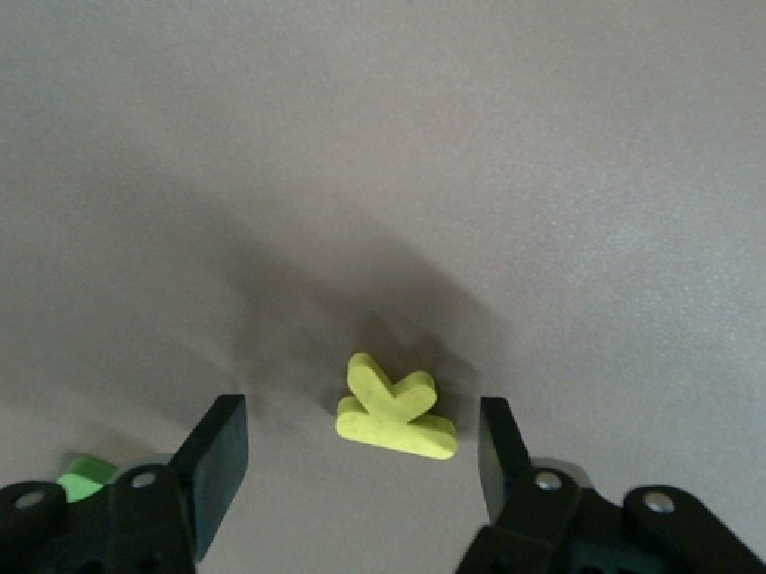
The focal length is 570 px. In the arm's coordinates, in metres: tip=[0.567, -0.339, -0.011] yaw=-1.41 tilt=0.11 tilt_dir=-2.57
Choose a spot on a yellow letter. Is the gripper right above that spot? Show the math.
Yellow letter: at (393, 407)
Going straight down, the gripper lands at: (361, 442)
Error right in the picture ≈ 0.009 m
Error up in the picture ≈ 0.016 m
Picture right, in the arm's axes = (cos(yaw), sin(yaw)) = (cos(-1.41), sin(-1.41)) = (0.160, -0.987)
Picture up, in the arm's axes = (-sin(yaw), cos(yaw)) = (0.987, 0.160)
Move = error right · picture right + error up · picture up = 0.009 · (0.160, -0.987) + 0.016 · (0.987, 0.160) = (0.017, -0.006) m
Target = tip + move = (0.567, -0.339) + (0.017, -0.006) = (0.584, -0.345) m
Length of the move = √(0.017² + (-0.006)²) = 0.018 m
Lined up (within 0.02 m)? 0.018 < 0.02, so yes
